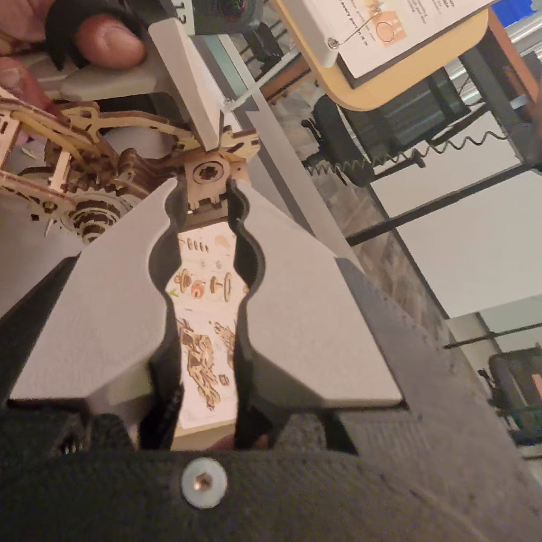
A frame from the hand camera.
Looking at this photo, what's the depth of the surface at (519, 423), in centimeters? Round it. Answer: Estimated at 288 cm.
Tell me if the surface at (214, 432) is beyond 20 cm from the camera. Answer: yep
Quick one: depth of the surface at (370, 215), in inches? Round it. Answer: Close to 164 in.
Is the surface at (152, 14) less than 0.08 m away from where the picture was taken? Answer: nope
